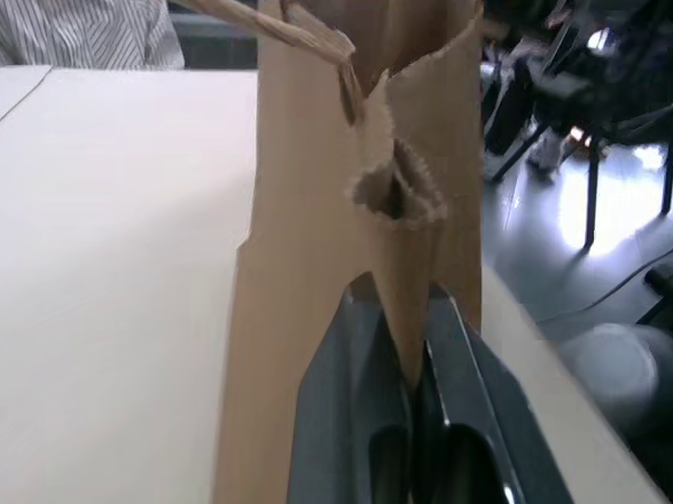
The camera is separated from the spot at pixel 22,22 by 0.801 m.
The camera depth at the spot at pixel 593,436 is 0.216 m.
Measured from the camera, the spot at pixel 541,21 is 0.313 m away.
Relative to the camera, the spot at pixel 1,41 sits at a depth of 0.794 m.
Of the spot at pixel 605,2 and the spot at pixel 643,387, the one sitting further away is the spot at pixel 643,387.
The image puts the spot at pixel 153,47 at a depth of 0.888 m.
